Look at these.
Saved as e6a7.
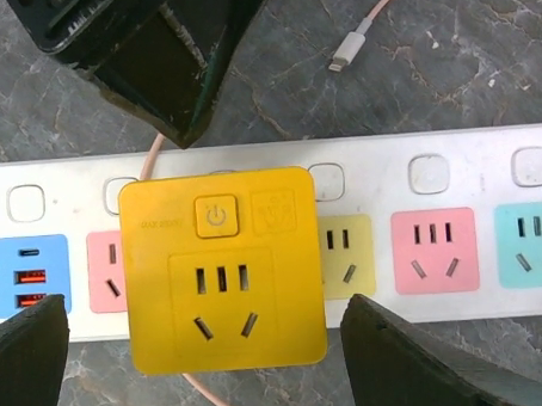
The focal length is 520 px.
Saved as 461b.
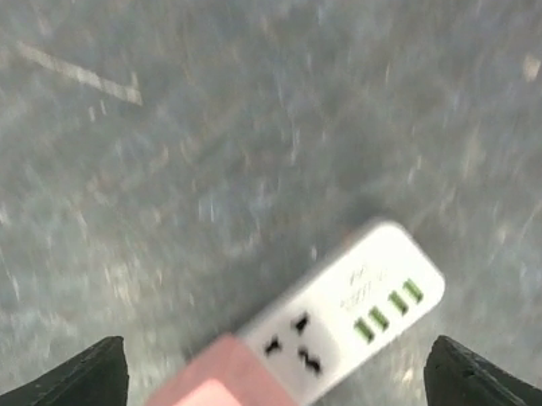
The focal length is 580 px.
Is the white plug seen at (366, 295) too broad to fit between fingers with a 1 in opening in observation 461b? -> Yes
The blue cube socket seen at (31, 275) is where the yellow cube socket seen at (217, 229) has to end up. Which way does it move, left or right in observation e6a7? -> Left
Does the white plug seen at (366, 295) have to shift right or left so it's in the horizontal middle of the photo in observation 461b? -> Left
